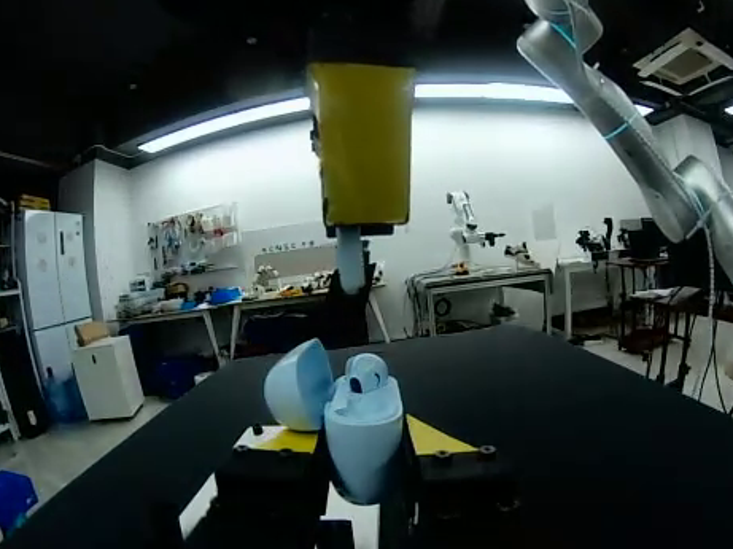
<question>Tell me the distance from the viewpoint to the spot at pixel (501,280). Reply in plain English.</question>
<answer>The depth of the spot at pixel (501,280) is 2.26 metres.</answer>
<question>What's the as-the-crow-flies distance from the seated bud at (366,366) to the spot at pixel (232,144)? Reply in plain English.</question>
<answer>The direct distance between the seated bud at (366,366) and the spot at pixel (232,144) works out to 3.70 metres.</answer>
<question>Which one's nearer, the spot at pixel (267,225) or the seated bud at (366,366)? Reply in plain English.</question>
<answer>Out of the spot at pixel (267,225) and the seated bud at (366,366), closest to the camera is the seated bud at (366,366).</answer>
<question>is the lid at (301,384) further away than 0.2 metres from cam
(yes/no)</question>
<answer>no</answer>
